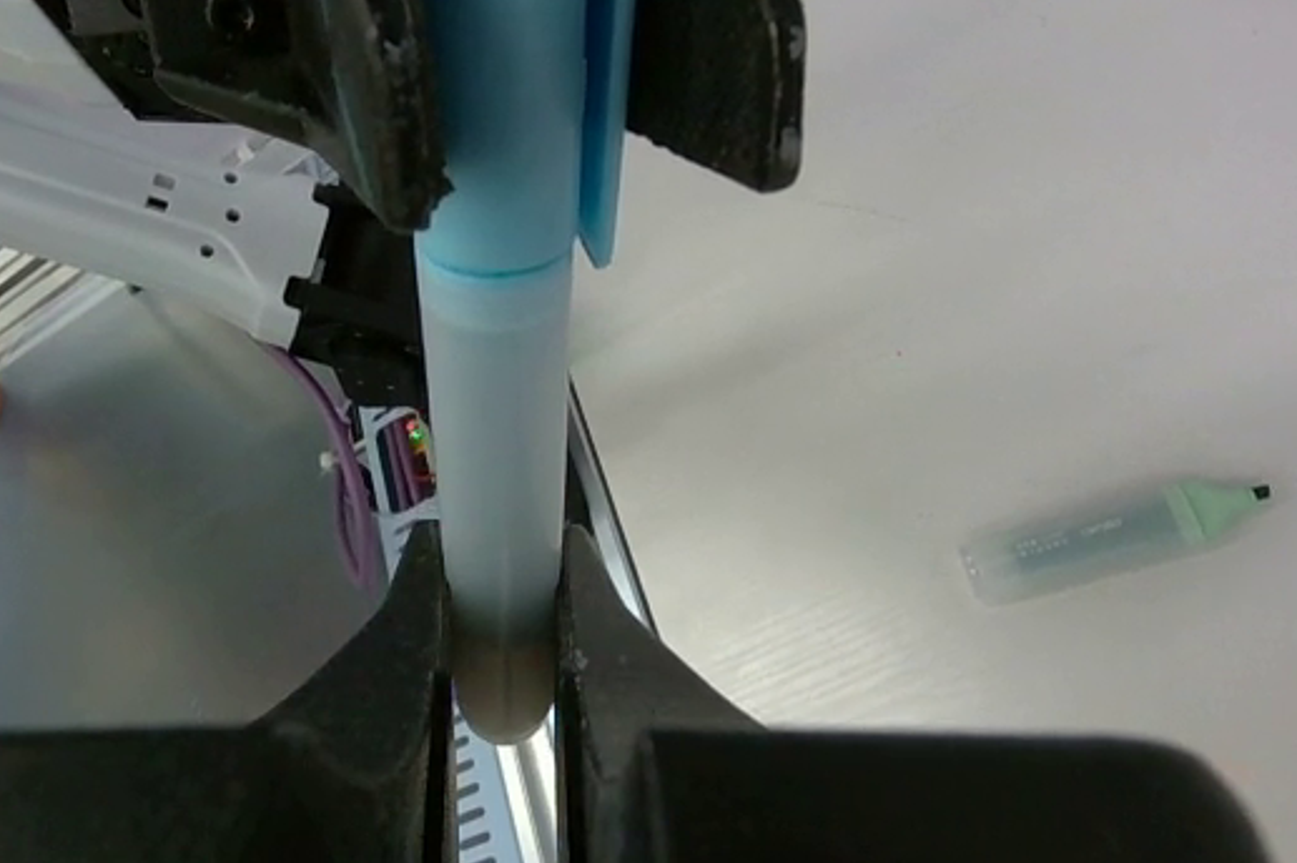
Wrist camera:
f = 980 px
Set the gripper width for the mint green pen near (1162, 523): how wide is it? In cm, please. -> 2.4 cm
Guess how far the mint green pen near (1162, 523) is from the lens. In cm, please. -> 35.0 cm
